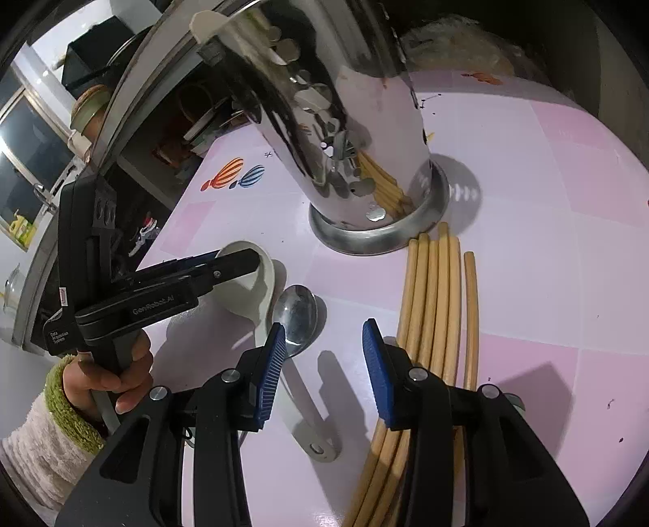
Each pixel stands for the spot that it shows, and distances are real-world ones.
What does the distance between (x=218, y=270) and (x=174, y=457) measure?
12.8cm

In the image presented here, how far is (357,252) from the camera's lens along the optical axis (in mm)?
180

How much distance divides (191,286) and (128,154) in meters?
1.05

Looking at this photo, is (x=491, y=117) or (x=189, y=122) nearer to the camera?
(x=491, y=117)

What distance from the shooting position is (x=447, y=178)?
0.583ft

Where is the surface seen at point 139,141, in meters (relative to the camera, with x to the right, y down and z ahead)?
(-0.771, -0.536, 0.745)

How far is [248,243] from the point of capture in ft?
0.67

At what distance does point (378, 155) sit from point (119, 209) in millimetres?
1686

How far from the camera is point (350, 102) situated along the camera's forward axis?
0.09 meters

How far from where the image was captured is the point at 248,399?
71mm

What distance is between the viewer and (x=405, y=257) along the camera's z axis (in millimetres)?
164

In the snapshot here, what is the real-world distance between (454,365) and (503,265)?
71mm

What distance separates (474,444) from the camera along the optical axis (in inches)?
2.02

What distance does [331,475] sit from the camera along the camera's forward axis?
111 mm

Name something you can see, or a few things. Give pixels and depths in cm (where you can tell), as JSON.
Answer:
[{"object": "metal spoon", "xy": [296, 314], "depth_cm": 16.2}, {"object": "pink bench", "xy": [547, 283]}, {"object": "green-cuffed fleece sleeve", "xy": [52, 429]}, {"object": "chopsticks", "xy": [438, 304], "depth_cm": 13.3}, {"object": "perforated steel holder", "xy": [365, 162], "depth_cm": 12.3}]

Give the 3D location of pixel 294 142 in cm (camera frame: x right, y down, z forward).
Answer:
(-1.4, -6.5, 11.9)

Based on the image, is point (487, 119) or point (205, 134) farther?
point (205, 134)

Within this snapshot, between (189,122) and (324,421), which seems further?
(189,122)
